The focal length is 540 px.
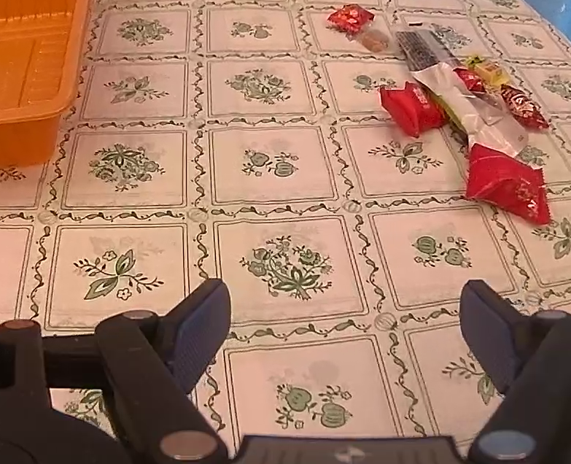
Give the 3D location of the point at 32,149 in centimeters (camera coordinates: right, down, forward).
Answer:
(-17.4, -5.1, 34.1)

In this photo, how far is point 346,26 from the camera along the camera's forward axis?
0.497 m

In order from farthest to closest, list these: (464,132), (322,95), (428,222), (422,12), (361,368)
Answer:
(422,12) → (322,95) → (464,132) → (428,222) → (361,368)

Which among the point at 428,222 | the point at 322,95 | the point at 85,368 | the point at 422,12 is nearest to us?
the point at 85,368

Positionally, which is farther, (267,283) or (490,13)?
(490,13)

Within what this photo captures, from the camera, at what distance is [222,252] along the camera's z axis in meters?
0.335

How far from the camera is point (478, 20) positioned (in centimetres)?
55.2

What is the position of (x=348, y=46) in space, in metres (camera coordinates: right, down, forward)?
(0.058, -0.174, 0.490)

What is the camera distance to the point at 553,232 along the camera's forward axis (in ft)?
1.192

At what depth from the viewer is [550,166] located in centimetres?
40.8

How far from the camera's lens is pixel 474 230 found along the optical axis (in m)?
0.360

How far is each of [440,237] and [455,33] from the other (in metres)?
0.284

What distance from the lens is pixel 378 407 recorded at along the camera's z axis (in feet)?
0.917

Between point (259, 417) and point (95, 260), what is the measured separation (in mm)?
137

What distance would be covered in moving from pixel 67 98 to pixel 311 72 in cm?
22.4

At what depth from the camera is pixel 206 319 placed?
12.3 centimetres

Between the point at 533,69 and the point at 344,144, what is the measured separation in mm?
251

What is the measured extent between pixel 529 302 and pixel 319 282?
0.448 ft

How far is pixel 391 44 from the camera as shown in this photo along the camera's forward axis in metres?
0.501

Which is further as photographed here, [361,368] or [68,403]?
[361,368]

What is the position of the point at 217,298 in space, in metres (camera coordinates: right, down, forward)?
(-0.016, 0.016, 0.130)

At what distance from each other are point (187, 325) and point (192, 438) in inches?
1.80

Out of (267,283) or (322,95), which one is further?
(322,95)
